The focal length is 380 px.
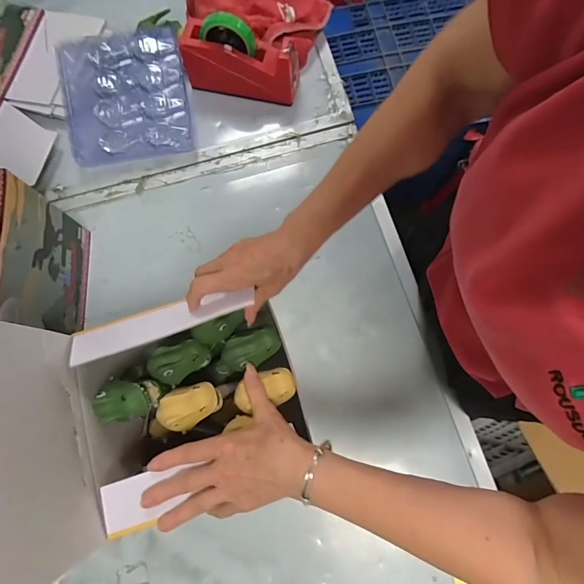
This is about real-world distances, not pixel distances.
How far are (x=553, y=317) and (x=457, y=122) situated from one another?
19.5 cm

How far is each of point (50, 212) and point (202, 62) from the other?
0.362m

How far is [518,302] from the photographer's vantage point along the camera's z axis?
0.809 ft

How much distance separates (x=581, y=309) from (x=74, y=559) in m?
0.420

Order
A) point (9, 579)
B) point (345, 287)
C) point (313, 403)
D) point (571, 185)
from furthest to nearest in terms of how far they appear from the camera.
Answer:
1. point (345, 287)
2. point (313, 403)
3. point (9, 579)
4. point (571, 185)

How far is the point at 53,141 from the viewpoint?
0.679 m

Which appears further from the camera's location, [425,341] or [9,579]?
[425,341]

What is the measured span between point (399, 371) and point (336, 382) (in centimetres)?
10.1

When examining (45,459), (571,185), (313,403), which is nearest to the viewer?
(571,185)

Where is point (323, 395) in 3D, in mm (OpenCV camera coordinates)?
(48, 161, 585)

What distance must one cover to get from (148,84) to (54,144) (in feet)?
0.683

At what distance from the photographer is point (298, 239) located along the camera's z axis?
0.380 m

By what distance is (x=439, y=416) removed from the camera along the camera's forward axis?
58.1cm

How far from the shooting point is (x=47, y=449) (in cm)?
34.1

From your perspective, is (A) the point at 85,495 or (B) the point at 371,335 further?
(B) the point at 371,335

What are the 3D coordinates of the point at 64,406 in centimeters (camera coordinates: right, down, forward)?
(-22.4, 11.3, 37.1)

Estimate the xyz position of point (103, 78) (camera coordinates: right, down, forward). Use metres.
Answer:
(-0.320, -0.363, 0.640)

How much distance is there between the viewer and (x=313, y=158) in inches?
27.13

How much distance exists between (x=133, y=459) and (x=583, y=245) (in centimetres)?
52.9

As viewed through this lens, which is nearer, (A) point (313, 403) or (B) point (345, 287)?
(A) point (313, 403)

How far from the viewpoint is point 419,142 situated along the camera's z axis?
34.1 centimetres

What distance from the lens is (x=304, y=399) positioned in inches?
22.91

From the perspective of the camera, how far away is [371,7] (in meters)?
1.039
